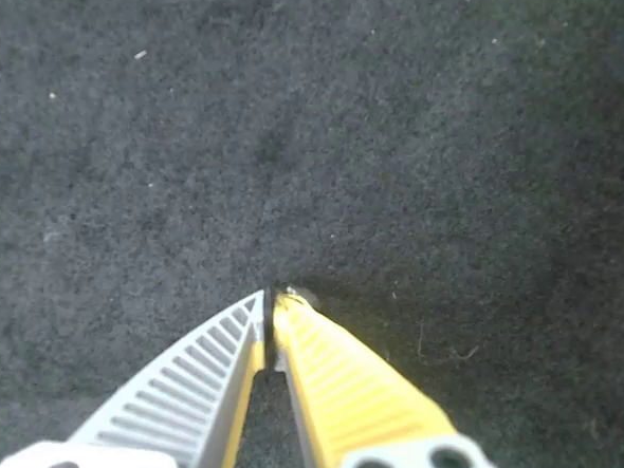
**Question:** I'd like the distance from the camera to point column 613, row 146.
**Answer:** about 0.118 m

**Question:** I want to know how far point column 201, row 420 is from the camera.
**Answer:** about 0.081 m

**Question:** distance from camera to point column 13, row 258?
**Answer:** about 0.125 m

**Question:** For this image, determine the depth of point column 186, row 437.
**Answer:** about 0.078 m

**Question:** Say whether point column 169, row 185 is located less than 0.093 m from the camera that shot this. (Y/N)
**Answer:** N

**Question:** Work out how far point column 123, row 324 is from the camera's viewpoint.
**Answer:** about 0.127 m

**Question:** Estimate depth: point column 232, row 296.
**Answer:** about 0.125 m

